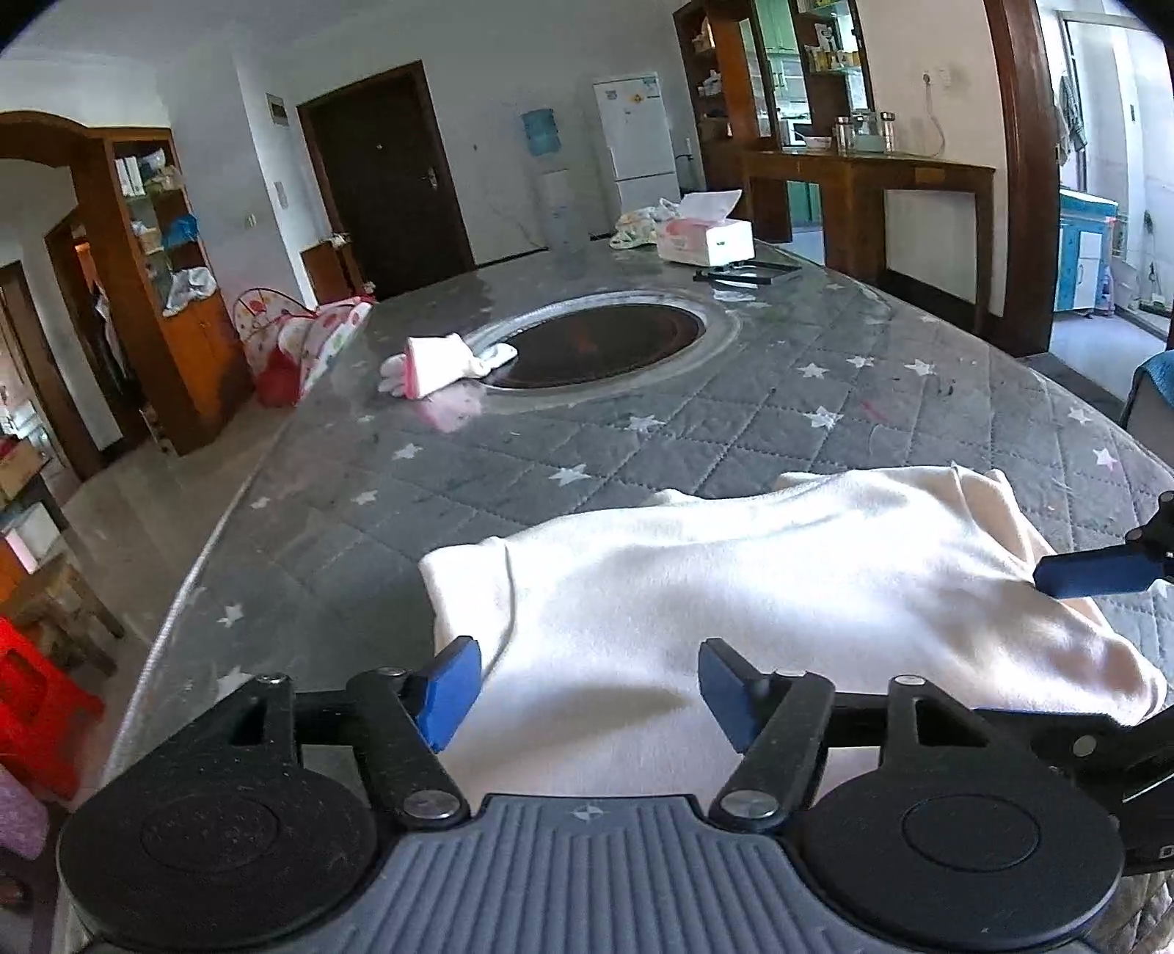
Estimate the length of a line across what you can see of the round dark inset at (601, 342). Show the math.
Physical size: about 19.0 cm
Endpoints: (514, 360), (702, 322)
Size in the image = sqrt((702 - 514)^2 + (360 - 322)^2) = 192 px
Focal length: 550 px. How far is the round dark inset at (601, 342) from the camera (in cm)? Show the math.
Depth = focal length * physical size / size in the image = 550 * 19.0 / 192 = 54.4 cm
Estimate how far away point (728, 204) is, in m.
0.644
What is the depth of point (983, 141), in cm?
129.2
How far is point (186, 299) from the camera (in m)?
2.537
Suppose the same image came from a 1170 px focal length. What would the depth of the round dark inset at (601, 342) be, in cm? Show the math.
Depth = focal length * physical size / size in the image = 1170 * 19.0 / 192 = 115.8 cm
